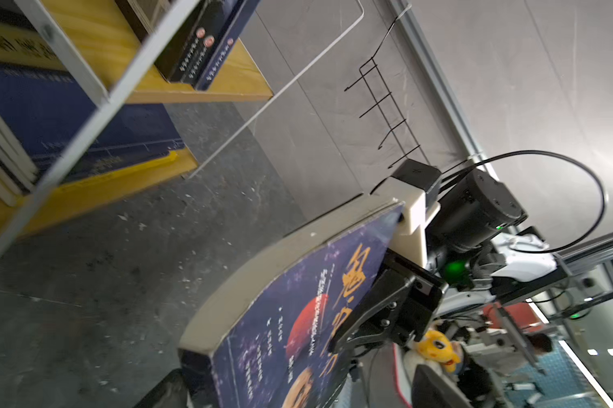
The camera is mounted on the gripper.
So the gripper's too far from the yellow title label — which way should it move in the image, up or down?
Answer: Up
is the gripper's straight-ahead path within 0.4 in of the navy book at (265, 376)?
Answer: No
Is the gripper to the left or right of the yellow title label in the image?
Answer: Right
